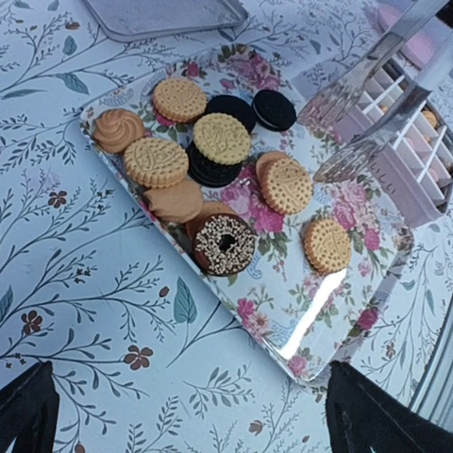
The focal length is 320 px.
> Relative to the golden cookie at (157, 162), which way is the flowered tray at (301, 313) in the photo: right or left?
right
> Taking the golden cookie as the starting point, is the flowered tray at (301, 313) up or down in the frame?
down
> Would the fingertips end up short of the flowered tray at (301, 313) if the gripper moved forward exactly 0.061 m?
Yes.
> Would the gripper fingertips overshoot the golden cookie given a forward move of 0.33 m?
Yes.
